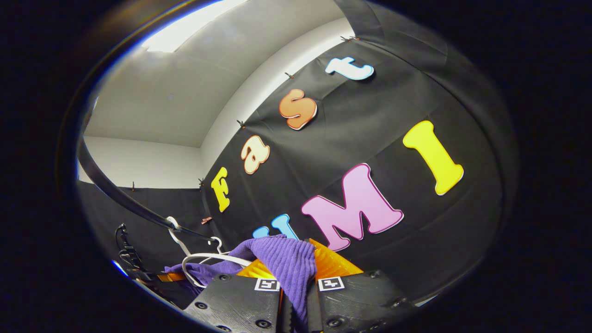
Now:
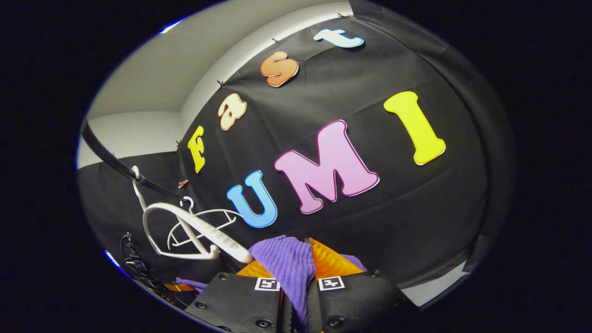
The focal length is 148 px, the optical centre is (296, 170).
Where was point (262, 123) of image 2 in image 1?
[286, 168]
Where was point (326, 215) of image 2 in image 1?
[353, 251]
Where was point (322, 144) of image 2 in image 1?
[347, 188]
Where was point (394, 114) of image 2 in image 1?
[413, 149]
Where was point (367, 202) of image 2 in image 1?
[393, 238]
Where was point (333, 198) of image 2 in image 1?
[359, 236]
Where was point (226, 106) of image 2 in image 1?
[249, 149]
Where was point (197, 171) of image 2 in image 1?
[221, 210]
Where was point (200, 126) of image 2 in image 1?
[223, 168]
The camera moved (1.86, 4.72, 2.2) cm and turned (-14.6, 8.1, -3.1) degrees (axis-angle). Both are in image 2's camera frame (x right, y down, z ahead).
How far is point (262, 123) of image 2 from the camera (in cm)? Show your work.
Same point in image 1: (286, 168)
Lens distortion: too large to triangulate
Depth by eye ≈ 60.4 cm
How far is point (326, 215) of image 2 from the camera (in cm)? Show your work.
Same point in image 1: (353, 251)
Lens distortion: too large to triangulate
Depth by eye ≈ 50.9 cm
